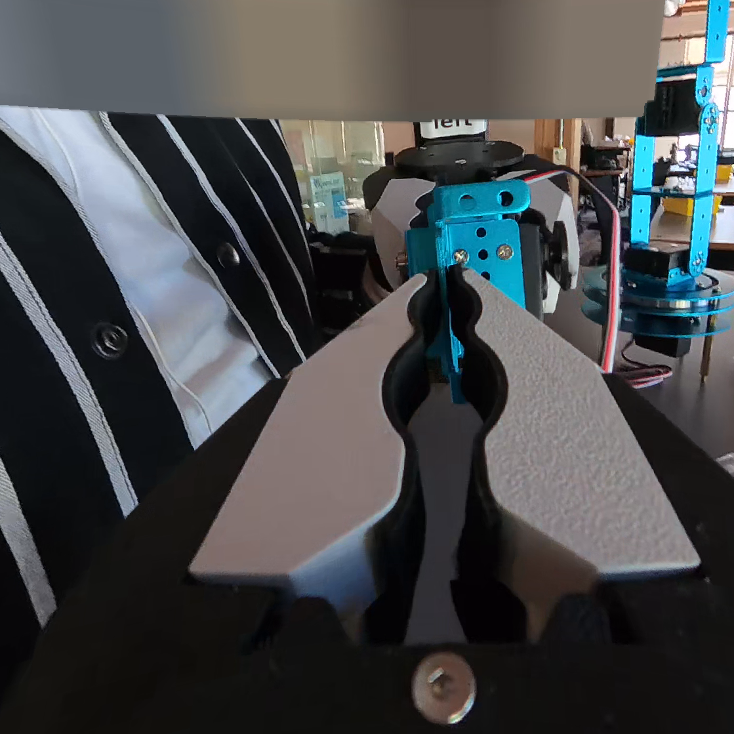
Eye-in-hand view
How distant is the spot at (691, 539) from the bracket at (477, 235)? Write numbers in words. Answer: nine centimetres
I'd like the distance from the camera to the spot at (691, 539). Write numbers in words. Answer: six centimetres
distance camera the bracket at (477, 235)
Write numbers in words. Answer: fourteen centimetres
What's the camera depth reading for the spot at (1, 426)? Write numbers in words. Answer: eighteen centimetres
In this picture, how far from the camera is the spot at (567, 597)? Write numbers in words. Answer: six centimetres
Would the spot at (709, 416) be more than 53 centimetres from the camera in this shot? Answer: nope
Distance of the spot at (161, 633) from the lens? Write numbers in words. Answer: seven centimetres
